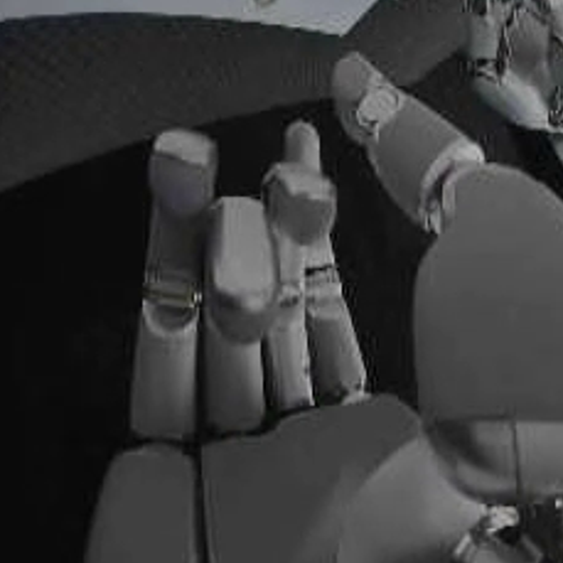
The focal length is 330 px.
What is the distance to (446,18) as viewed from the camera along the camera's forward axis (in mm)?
378

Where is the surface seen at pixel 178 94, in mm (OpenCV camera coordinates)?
(-89, -116, 250)

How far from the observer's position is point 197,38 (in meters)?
0.202

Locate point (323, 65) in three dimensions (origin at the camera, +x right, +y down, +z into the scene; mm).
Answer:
(42, -199, 347)

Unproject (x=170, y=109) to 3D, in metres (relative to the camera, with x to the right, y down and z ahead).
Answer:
(-0.099, -0.112, 0.265)

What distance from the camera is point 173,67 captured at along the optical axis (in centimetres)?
21.6

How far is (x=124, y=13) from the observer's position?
0.149 m

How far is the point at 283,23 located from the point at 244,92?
0.086m

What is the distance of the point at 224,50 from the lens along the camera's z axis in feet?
0.756

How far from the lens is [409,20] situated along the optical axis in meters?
0.338

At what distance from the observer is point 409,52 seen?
0.444 m

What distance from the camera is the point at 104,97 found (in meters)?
0.201

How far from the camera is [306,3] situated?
0.220m
